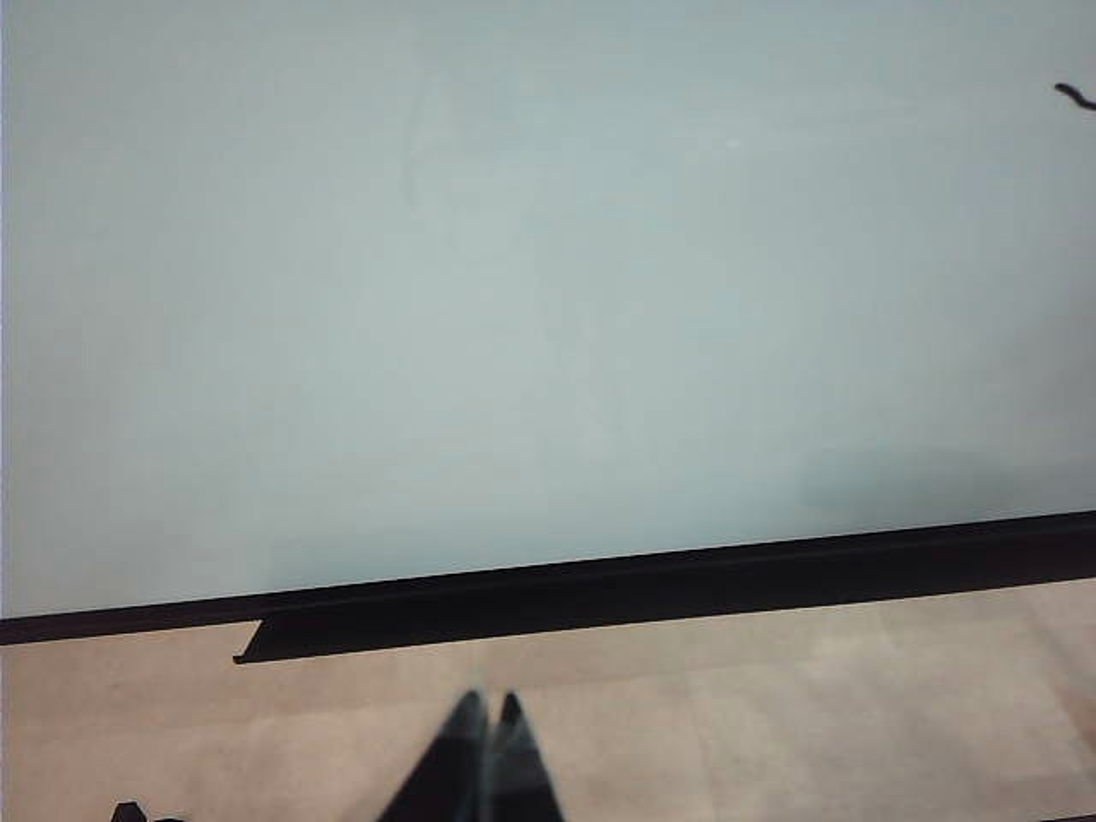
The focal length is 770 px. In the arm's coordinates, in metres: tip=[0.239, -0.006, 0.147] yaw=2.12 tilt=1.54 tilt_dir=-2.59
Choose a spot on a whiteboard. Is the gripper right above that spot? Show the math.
Whiteboard: pixel (394, 290)
Going straight down, the gripper lands: below the picture
Offset right in the picture ≈ -0.090 m
Offset up in the picture ≈ 0.325 m
Picture right, in the arm's axes = (cos(yaw), sin(yaw)) = (cos(2.12), sin(2.12)) = (-0.522, 0.853)
Picture up, in the arm's axes = (-sin(yaw), cos(yaw)) = (-0.853, -0.522)
Move = offset right × picture right + offset up × picture up = -0.090 × (-0.522, 0.853) + 0.325 × (-0.853, -0.522) = (-0.230, -0.246) m
New position = tip + move = (0.239, -0.006) + (-0.230, -0.246) = (0.009, -0.252) m
Length of the move = √((-0.230)² + (-0.246)²) = 0.337 m
Lined up (within 0.02 m)? 0.337 ≥ 0.02, so no
